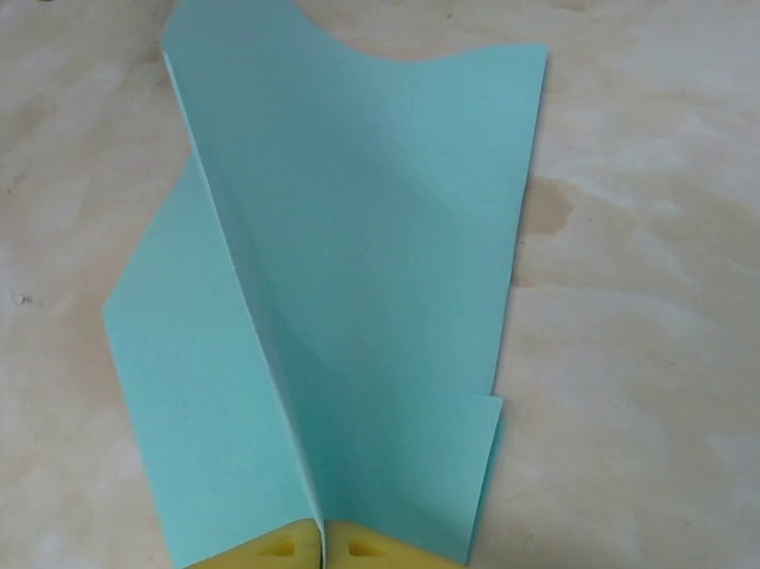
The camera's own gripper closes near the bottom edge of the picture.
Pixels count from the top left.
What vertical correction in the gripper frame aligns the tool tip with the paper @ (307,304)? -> up: 2.5 centimetres
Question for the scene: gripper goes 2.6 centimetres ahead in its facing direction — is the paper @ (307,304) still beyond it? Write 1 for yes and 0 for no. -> 1
